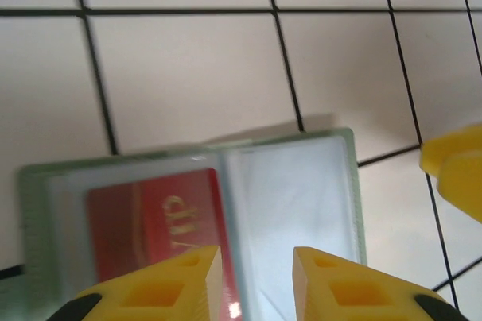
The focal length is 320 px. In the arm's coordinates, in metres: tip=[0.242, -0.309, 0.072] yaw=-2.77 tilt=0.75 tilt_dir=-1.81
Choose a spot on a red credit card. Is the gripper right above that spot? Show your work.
Red credit card: at (145, 222)
Going straight down, the gripper lands at: (204, 237)
Offset right in the picture ~ -0.025 m
Offset up in the picture ~ 0.008 m
Picture right, in the arm's axes = (cos(yaw), sin(yaw)) = (cos(-2.77), sin(-2.77)) = (-0.932, -0.363)
Picture up, in the arm's axes = (-sin(yaw), cos(yaw)) = (0.363, -0.932)
Move = offset right * picture right + offset up * picture up = -0.025 * (-0.932, -0.363) + 0.008 * (0.363, -0.932) = (0.026, 0.002) m
Goal = tip + move = (0.242, -0.309) + (0.026, 0.002) = (0.268, -0.307) m
Length of the move = sqrt(0.026**2 + 0.002**2) = 0.026 m
Lined up (within 0.02 m)? 0.026 >= 0.02, so no
